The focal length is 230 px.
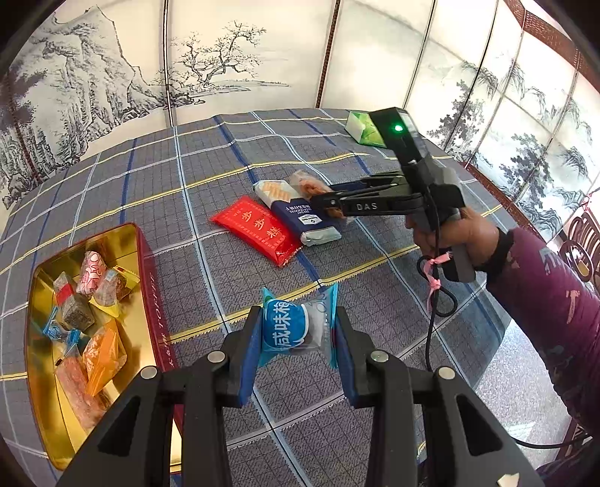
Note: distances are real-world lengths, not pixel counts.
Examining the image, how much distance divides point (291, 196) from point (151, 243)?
18.9 centimetres

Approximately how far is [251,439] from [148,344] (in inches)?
5.11

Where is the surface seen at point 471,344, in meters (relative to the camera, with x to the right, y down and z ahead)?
(0.221, 0.114, 0.216)

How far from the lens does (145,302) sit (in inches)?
6.07

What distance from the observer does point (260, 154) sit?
374 mm

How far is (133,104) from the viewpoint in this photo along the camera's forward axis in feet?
1.36

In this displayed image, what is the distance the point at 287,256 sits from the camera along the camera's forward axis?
0.834 ft

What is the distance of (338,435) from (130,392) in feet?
0.59

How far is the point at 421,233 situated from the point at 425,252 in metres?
0.02

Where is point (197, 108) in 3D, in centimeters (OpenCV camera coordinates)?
(-30.1, -43.5, 54.0)

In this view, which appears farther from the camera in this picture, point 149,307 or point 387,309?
point 387,309

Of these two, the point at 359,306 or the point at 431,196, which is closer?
the point at 431,196

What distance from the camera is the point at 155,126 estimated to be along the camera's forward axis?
1.671 ft

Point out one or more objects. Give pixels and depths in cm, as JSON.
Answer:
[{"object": "red toffee tin", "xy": [148, 284], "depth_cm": 17.5}, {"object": "green packet", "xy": [361, 127], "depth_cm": 44.3}, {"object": "checked cloth", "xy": [188, 168], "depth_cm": 34.1}]

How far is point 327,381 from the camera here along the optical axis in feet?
0.61

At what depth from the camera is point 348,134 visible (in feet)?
1.64

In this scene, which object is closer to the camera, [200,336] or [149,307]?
[149,307]

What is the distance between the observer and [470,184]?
0.48 meters
